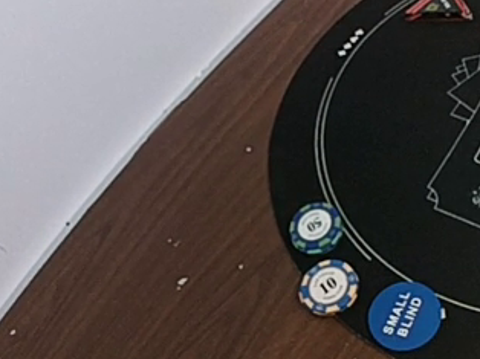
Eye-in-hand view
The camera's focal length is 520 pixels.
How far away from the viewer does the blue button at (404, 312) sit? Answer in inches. About 12.8 in.
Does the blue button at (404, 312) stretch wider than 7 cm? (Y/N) N
